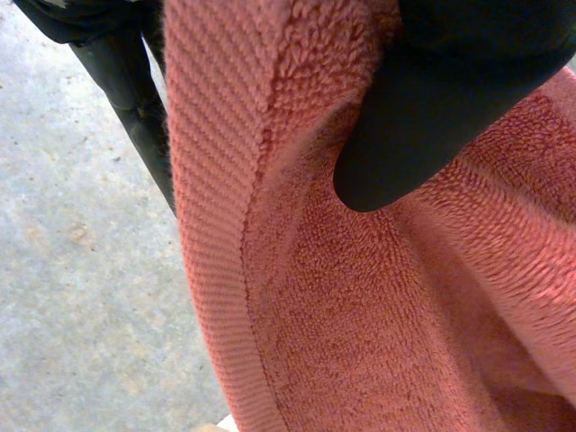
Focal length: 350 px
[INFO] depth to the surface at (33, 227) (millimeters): 559
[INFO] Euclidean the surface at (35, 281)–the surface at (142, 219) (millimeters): 186
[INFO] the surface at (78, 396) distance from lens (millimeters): 558
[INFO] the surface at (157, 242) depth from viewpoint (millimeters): 622
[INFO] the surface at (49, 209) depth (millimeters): 569
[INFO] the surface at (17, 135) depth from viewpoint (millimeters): 563
